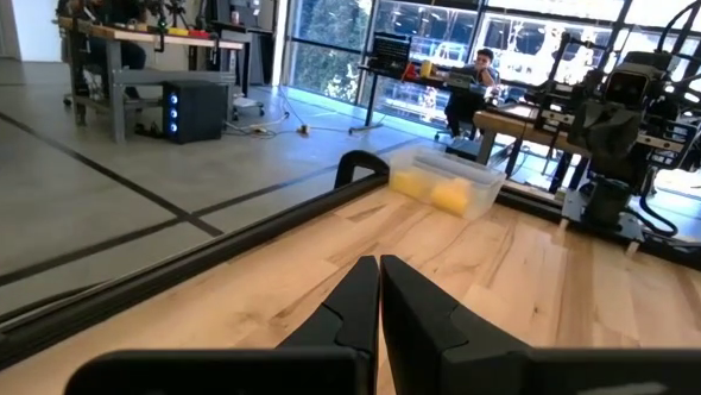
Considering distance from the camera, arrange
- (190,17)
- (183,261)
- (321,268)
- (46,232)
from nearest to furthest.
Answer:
(183,261) → (321,268) → (46,232) → (190,17)

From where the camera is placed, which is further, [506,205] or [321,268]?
[506,205]

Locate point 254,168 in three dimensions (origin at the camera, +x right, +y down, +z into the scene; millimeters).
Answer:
(-748, -225, 2998)

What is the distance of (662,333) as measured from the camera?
16.97 inches

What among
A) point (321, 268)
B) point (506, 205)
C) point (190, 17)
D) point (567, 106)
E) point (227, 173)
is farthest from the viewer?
point (190, 17)

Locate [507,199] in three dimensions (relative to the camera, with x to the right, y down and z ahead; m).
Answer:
(0.299, 0.004, 0.738)

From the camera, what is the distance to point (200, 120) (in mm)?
3293

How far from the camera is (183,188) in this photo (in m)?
2.457

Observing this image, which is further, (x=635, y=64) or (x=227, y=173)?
(x=227, y=173)

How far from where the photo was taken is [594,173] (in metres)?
0.667

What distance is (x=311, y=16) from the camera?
5129 mm

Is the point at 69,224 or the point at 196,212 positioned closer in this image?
the point at 69,224

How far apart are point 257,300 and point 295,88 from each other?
5.471 metres

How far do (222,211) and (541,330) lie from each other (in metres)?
2.107

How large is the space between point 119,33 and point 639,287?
3160 mm

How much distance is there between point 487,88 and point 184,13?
9.096 ft

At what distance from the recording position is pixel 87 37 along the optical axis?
2.977m

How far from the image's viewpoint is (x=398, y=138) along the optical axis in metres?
4.470

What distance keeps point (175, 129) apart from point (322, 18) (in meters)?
2.815

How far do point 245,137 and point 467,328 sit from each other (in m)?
3.794

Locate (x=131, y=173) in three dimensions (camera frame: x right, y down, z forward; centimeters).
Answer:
(-147.4, -16.3, 254.8)

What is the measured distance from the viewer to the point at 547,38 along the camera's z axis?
3944 millimetres

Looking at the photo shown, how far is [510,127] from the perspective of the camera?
190.5 centimetres
